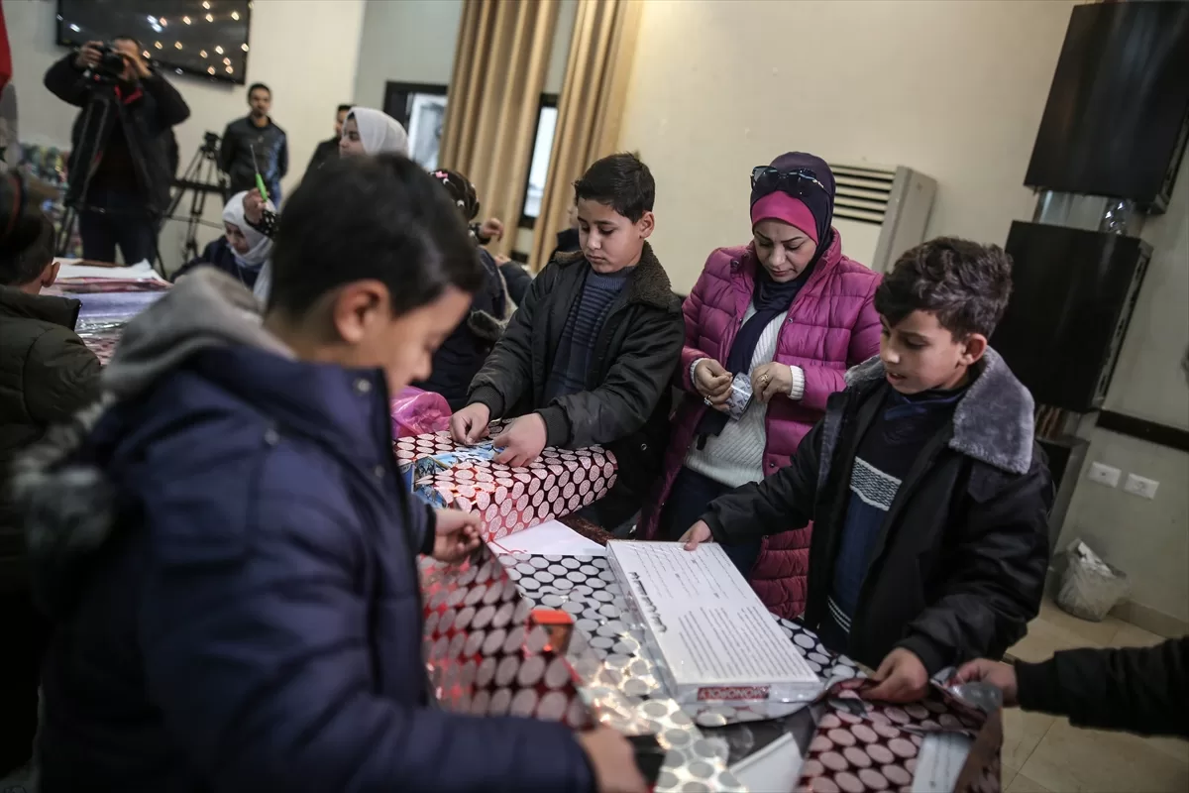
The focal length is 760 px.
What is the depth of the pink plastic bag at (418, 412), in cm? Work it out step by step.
Endpoints: (391, 412), (451, 412)
True size ≈ 12.6 cm
Size in the image = 451 - 391 = 60 px
Distance from the camera = focal length × true size / size in the image = 760 × 12.6 / 60 = 159.6 cm
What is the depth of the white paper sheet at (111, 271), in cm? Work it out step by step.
Endpoints: (56, 278), (165, 280)
True size ≈ 36.2 cm
Size in the image = √((165 - 56)² + (280 - 278)²) = 109 px
Distance from the camera = focal length × true size / size in the image = 760 × 36.2 / 109 = 252.4 cm
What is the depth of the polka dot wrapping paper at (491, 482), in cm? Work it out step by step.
Endpoints: (398, 460), (616, 481)
True size ≈ 37.0 cm
Size in the image = √((616 - 398)² + (481 - 460)²) = 219 px
Distance from the camera = focal length × true size / size in the image = 760 × 37.0 / 219 = 128.4 cm
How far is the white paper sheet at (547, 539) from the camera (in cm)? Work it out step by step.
Endpoints: (488, 543), (604, 546)
True size ≈ 18.4 cm
Size in the image = √((604 - 488)² + (546 - 543)²) = 116 px
Distance from the camera = focal length × true size / size in the image = 760 × 18.4 / 116 = 120.6 cm
